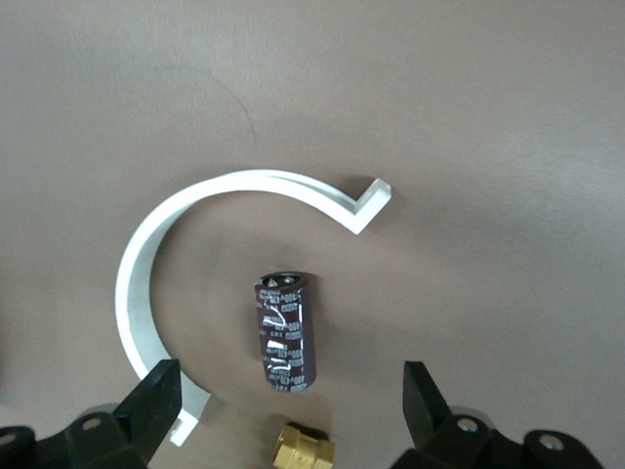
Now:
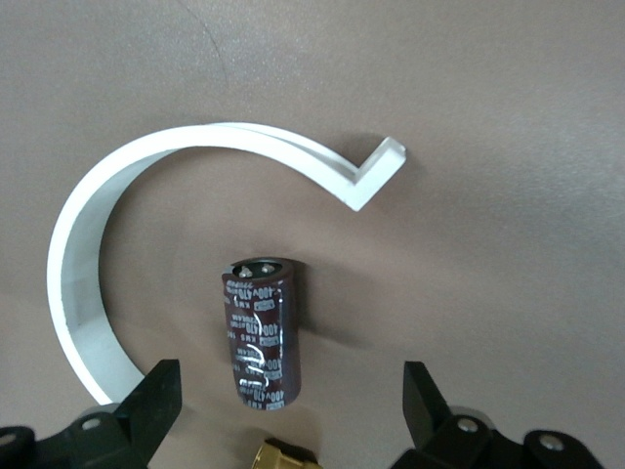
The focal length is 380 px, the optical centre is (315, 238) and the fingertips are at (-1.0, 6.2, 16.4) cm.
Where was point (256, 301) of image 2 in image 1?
[283, 304]
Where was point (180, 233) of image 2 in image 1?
[217, 254]
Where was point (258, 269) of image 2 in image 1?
[282, 280]
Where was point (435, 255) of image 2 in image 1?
[417, 265]
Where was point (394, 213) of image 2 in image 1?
[384, 234]
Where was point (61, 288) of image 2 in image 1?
[127, 300]
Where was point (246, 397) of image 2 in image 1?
[274, 382]
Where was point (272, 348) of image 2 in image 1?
[295, 341]
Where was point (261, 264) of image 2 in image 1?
[283, 276]
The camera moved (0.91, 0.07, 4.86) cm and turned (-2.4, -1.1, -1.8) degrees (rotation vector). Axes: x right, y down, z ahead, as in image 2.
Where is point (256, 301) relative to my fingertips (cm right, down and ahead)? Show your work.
In image 1: (283, 304)
Lens distortion: small
Corrected for the turn = (283, 304) rotated by (2.4, 1.1, 1.8) degrees = (289, 287)
Parallax in x = 289 - 256 = 33 px
Pixels from centre = 289 - 315 = -26 px
Depth = (focal length · move right - pixels from centre · move ahead) / parallax = (380 · 0.91 - (-26) · 4.86) / 33 = (345.8 - (-126.36)) / 33 = 472.16 / 33 = 14.3 cm
Right of the camera = (x - centre x) · depth / focal length = (256 - 315) · 14.3 / 380 = -2.2 cm
Down from the camera = (y - centre y) · depth / focal length = (301 - 238) · 14.3 / 380 = 2.4 cm
Offset = (right, down, depth) - fingertips = (-2.2, 2.4, 14.3) - (-1.0, 6.2, 16.4) = (-1.2, -3.8, -2.1) cm
Between the fingers? no
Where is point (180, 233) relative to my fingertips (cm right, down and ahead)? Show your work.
In image 1: (217, 254)
Lens distortion: small
Corrected for the turn = (217, 254) rotated by (2.4, 1.1, 1.8) degrees = (225, 235)
Parallax in x = 225 - 180 = 45 px
Pixels from centre = 225 - 315 = -90 px
Depth = (focal length · move right - pixels from centre · move ahead) / parallax = (380 · 0.91 - (-90) · 4.86) / 45 = (345.8 - (-437.4)) / 45 = 783.2 / 45 = 17.4 cm
Right of the camera = (x - centre x) · depth / focal length = (180 - 315) · 17.4 / 380 = -6.2 cm
Down from the camera = (y - centre y) · depth / focal length = (233 - 238) · 17.4 / 380 = -0.2 cm
Offset = (right, down, depth) - fingertips = (-6.2, -0.2, 17.4) - (-1.0, 6.2, 16.4) = (-5.2, -6.4, 1.0) cm
Between the fingers? no
